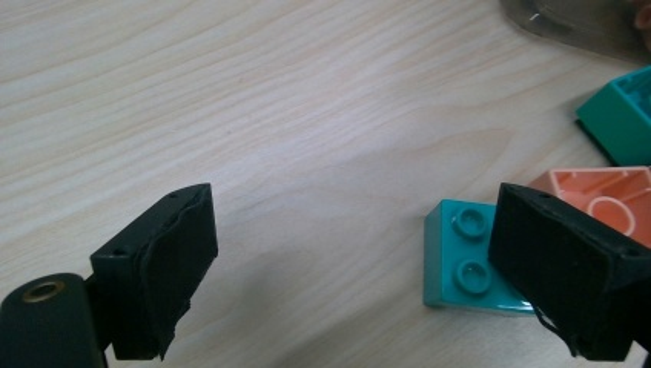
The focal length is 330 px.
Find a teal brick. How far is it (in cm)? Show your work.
Position in the image: (469, 256)
Edges: (477, 309), (480, 203)
Apparent size = sqrt((480 - 477)^2 + (309 - 203)^2) = 106 px
Real size: about 3.2 cm
Distance = focal length * real size / apparent size = 330 * 3.2 / 106 = 10.0 cm
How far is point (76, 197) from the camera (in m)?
0.129
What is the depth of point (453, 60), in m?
0.153
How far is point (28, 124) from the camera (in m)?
0.141
